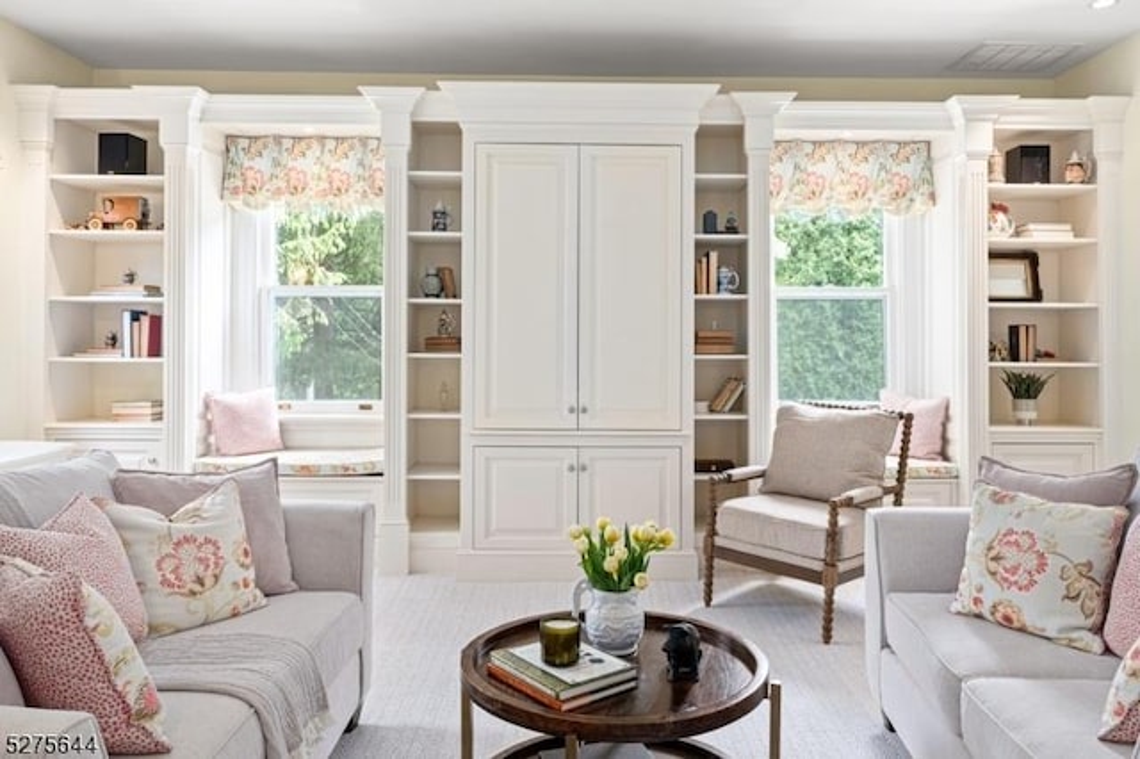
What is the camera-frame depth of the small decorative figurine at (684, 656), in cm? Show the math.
Edge pixels: (682, 622), (682, 682)
Physical size parallel to the image plane ≈ 14.1 cm
Size in the image = 682 - 622 = 60 px
Focal length ≈ 830 px
Distance from the camera = focal length * physical size / size in the image = 830 * 14.1 / 60 = 195.1 cm
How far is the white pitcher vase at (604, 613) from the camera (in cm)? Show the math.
Edge pixels: (577, 582), (634, 653)
Physical size parallel to the image plane ≈ 23.0 cm
Size in the image = sqrt((634 - 577)^2 + (653 - 582)^2) = 91 px
Distance from the camera = focal length * physical size / size in the image = 830 * 23.0 / 91 = 209.8 cm
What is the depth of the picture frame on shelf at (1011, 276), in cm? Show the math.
Edge pixels: (988, 277), (1039, 277)
Physical size parallel to the image plane ≈ 29.2 cm
Size in the image = 1039 - 988 = 51 px
Distance from the camera = focal length * physical size / size in the image = 830 * 29.2 / 51 = 475.2 cm
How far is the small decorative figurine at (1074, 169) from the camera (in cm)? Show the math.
Edge pixels: (1075, 150), (1075, 184)
Physical size parallel to the image plane ≈ 18.7 cm
Size in the image = 184 - 150 = 34 px
Distance from the camera = focal length * physical size / size in the image = 830 * 18.7 / 34 = 456.5 cm
